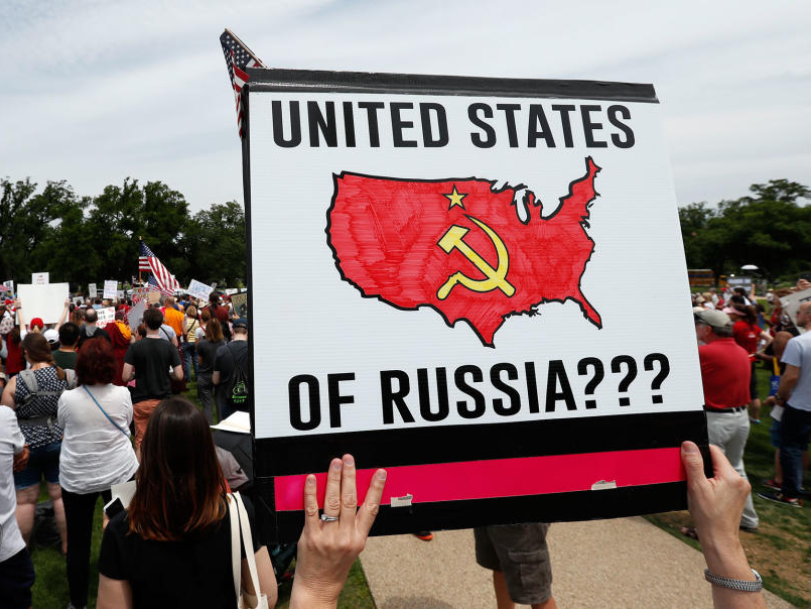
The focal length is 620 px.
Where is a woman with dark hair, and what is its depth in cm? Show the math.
Pixel: (38, 431)
Edge pixels: (34, 332), (62, 552)
Apparent span = √((62 − 34)² + (552 − 332)²) = 222 px
Physical span ≈ 155.0 cm
Depth = focal length × physical span / apparent span = 620 × 155.0 / 222 = 432.9 cm
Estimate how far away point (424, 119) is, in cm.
168.2
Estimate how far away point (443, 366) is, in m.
1.583
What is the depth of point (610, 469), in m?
1.616
